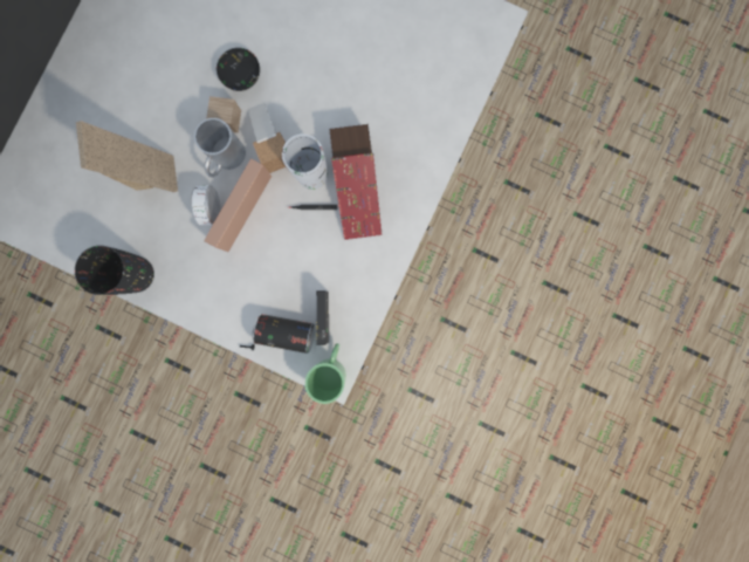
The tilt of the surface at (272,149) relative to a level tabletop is 0°.
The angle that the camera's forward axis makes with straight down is 3°.
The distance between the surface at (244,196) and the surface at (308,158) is 17.1 centimetres.
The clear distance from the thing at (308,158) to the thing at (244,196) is 5.4 centimetres.
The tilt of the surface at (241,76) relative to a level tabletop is 0°.
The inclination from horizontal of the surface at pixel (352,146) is 0°.
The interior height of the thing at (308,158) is 13.7 centimetres.
